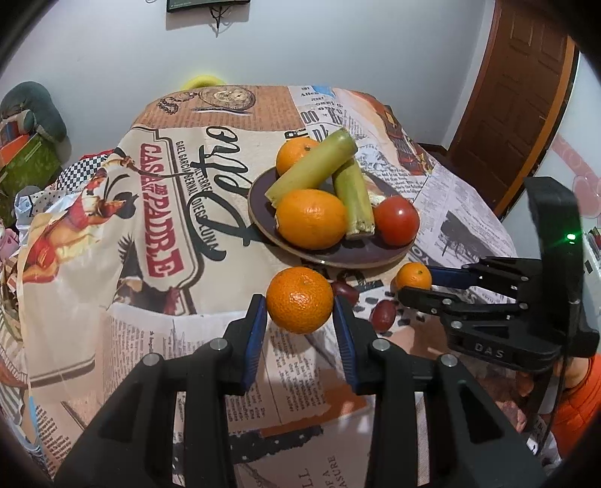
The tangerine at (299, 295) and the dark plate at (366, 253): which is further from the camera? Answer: dark plate
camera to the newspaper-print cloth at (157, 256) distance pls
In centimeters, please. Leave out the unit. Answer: 19.4
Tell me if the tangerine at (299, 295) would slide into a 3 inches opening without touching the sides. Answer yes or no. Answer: Yes.
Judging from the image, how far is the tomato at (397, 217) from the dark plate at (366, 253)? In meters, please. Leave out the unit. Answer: 0.046
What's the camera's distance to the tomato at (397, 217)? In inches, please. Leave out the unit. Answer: 8.0
